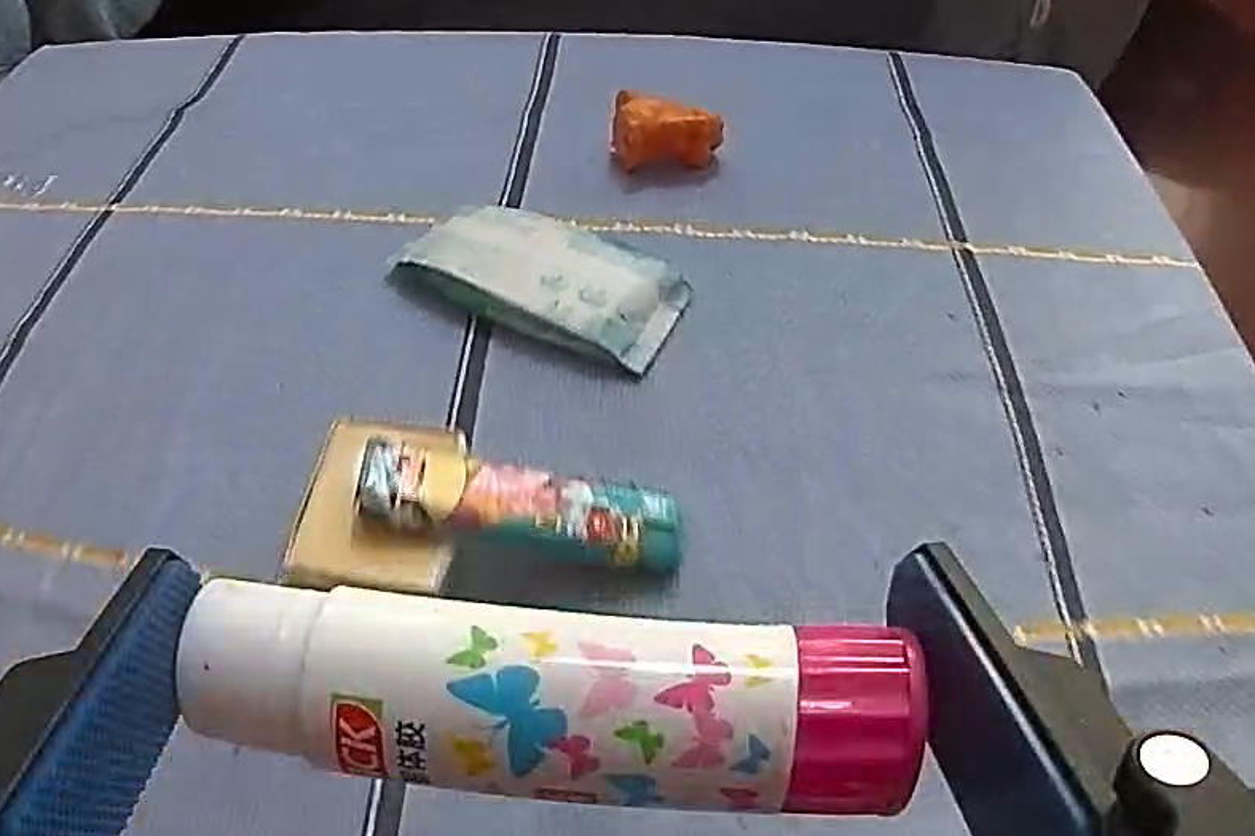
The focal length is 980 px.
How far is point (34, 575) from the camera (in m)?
0.237
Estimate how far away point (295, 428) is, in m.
0.278
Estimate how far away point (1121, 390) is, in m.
0.271
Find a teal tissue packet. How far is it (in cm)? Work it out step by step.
Position in the image: (523, 272)
Edges: (428, 231), (670, 330)
Span in pixels = √((670 − 428)² + (330 − 231)²) = 261 px
Real span ≈ 8.8 cm
Distance from the camera = focal length × real span / span in pixels = 980 × 8.8 / 261 = 33.0 cm
